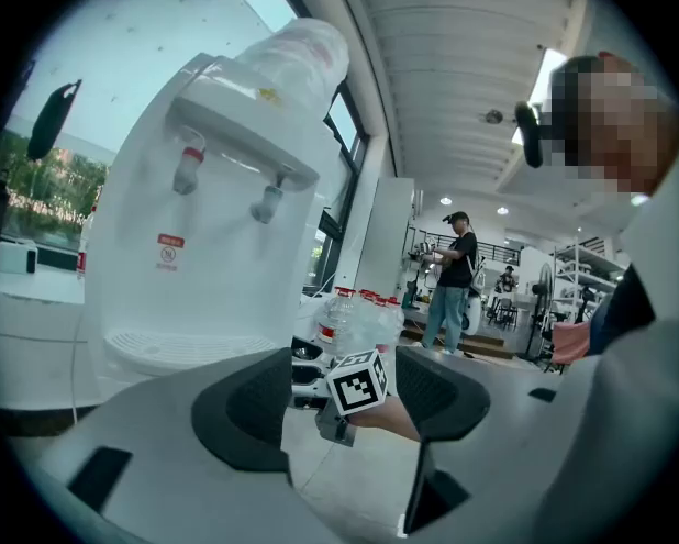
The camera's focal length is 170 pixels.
From the viewpoint of this photo, the point at (349, 303) is 110 centimeters away.
Comparing how far the point at (419, 353) and the point at (471, 176) are from the camera, the farther is the point at (471, 176).
The distance between the camera and the point at (394, 317) comes out to 101 centimeters.
A string stretched from the point at (379, 241) to the point at (405, 259) would measure 45 centimeters.
From where the picture was taken, the point at (405, 259) is about 189 centimeters away.
By my estimate, the point at (379, 241) is 172 centimeters from the camera.
Measured point to point, the point at (394, 317) and the point at (407, 403) are 101 centimeters apart.
Straight-line distance, the point at (419, 353) to the point at (349, 303): 104 centimeters.
